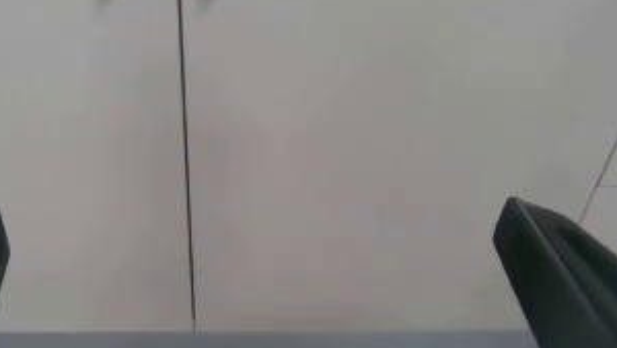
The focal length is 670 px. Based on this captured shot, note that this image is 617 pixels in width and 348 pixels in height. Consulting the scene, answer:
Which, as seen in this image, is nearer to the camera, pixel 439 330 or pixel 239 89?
pixel 239 89

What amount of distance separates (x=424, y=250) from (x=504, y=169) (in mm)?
119

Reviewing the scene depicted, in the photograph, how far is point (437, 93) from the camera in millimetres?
612

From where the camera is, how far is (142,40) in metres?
0.541

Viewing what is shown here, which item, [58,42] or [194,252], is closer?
[58,42]

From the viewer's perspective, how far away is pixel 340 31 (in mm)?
563

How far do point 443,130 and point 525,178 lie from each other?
0.109 m

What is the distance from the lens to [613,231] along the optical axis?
75.9cm

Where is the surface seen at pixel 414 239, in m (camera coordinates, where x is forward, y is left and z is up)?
(0.725, -0.108, -0.070)

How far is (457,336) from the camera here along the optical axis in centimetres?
90.9

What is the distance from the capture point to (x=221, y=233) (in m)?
0.686

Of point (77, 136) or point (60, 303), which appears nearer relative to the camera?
point (77, 136)

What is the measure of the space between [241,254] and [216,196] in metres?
0.085

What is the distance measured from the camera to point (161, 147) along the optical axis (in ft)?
1.991

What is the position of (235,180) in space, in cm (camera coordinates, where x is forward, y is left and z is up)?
(64.3, 7.1, -0.6)

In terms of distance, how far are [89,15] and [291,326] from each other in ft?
1.433

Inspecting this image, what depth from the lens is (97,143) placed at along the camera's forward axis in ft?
1.953
